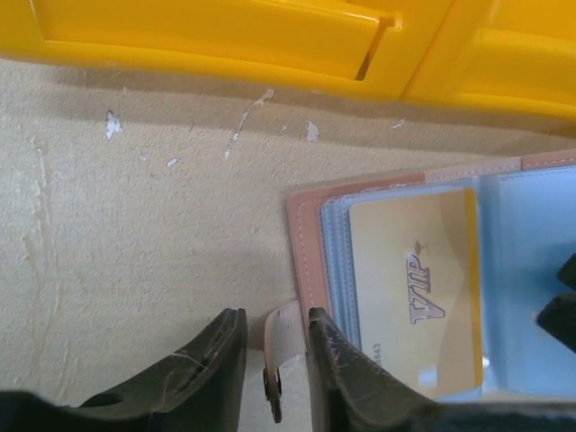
**Moving the gripper 2 cm ahead, are its fingertips carried past the card holder at (554, 211)? (Y/N)**
N

**Quick check: is the end effector to the left of the yellow card? (Y/N)**
Y

**Is the card holder at (554, 211) located left or right of the gripper in the camera view?**
right

